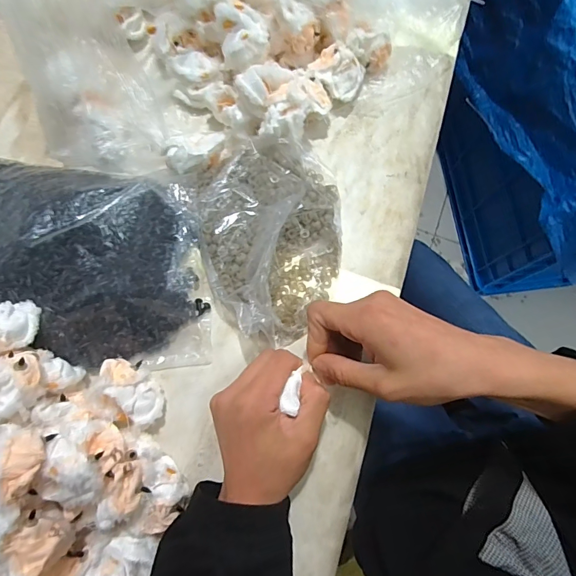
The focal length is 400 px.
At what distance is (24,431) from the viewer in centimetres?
28.0

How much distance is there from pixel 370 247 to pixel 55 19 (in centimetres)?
33.0

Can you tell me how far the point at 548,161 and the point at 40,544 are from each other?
922 mm

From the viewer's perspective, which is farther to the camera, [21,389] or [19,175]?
[19,175]

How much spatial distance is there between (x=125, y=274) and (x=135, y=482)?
0.169 meters

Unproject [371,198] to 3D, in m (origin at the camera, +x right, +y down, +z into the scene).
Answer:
(0.085, -0.091, 0.400)

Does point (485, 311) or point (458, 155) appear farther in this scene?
point (458, 155)

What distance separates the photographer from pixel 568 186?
2.330ft

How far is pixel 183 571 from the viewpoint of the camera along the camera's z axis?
0.890ft

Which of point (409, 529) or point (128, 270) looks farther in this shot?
point (409, 529)

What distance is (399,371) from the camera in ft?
0.882

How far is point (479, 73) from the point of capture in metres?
0.904

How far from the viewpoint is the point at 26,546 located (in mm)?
263

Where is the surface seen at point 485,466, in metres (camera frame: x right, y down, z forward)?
(0.201, 0.182, 0.403)

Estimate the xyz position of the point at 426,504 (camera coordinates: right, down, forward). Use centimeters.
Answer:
(14.4, 22.5, 41.0)

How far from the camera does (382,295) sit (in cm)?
29.0

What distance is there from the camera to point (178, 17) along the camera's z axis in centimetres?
41.5

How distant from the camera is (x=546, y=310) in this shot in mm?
1076

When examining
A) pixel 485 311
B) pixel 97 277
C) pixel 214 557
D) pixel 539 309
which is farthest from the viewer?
pixel 539 309

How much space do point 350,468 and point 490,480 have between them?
16.5 cm

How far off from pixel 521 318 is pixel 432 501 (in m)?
0.846

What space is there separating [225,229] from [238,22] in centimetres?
19.3

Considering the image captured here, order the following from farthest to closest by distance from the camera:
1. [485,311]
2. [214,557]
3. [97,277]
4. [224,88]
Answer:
1. [485,311]
2. [224,88]
3. [97,277]
4. [214,557]
